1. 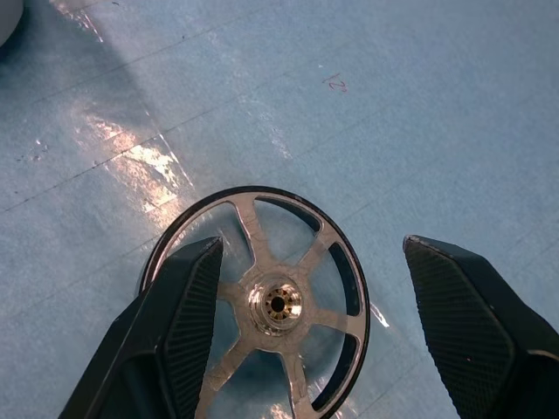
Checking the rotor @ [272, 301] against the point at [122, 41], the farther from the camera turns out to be the point at [122, 41].
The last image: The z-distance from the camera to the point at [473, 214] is 17.6 cm.
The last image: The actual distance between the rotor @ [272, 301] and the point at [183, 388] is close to 5.4 cm.
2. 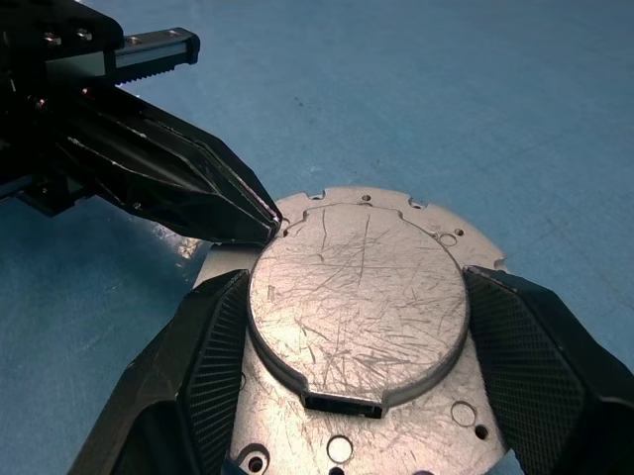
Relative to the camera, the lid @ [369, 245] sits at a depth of 10.6 cm.
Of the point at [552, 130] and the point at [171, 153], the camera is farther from the point at [552, 130].
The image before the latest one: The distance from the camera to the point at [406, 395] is 14.1 cm.
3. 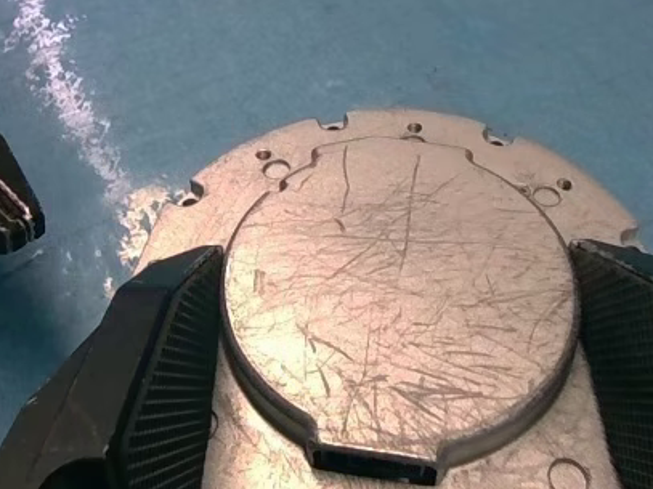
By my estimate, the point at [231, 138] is 17.9 cm from the camera.
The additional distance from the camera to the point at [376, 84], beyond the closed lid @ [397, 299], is 9.3 cm.
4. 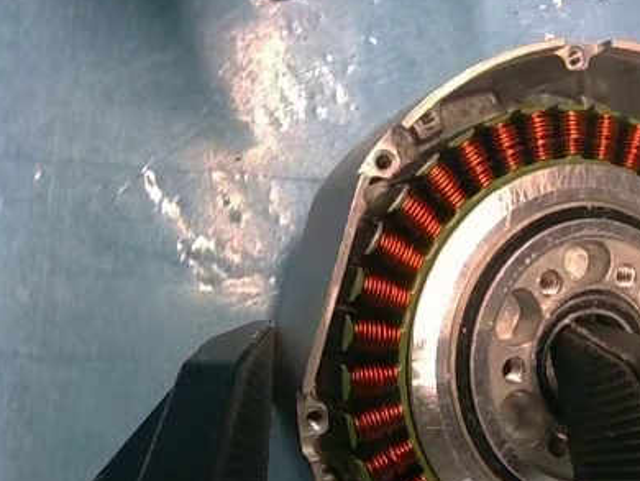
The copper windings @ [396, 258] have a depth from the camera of 9.7 cm.
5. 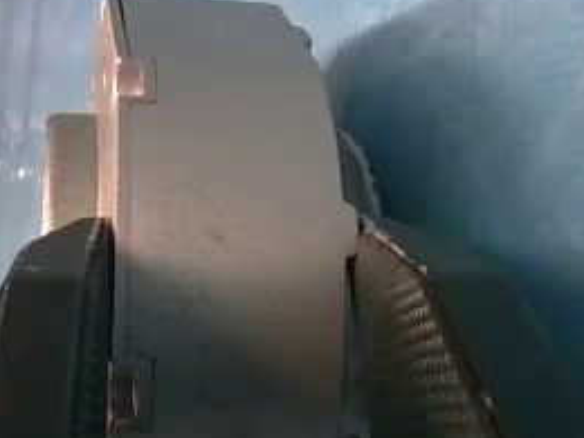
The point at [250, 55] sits 10.7 cm from the camera.
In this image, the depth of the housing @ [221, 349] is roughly 9.2 cm.
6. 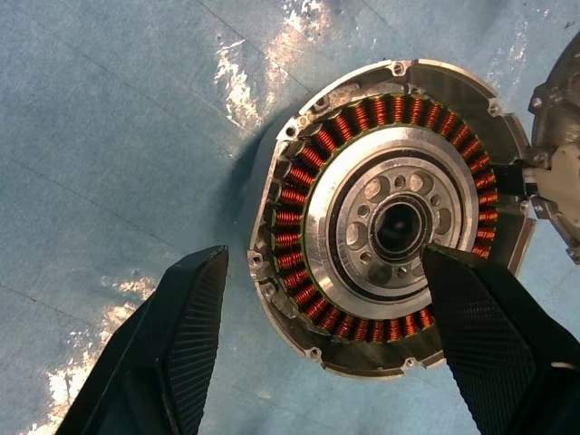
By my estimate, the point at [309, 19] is 12.4 cm from the camera.
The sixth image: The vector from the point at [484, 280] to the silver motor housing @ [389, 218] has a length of 4.5 cm.
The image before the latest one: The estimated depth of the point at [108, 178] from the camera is 10.1 cm.
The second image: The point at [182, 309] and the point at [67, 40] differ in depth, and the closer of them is the point at [182, 309].
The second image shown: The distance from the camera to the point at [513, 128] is 21.4 cm.
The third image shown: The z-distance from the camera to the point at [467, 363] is 9.1 cm.
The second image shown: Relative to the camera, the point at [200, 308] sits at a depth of 7.9 cm.
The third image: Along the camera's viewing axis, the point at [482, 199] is 11.0 cm out.
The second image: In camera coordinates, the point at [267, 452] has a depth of 7.8 cm.
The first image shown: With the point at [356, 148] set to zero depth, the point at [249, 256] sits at -3.0 cm.
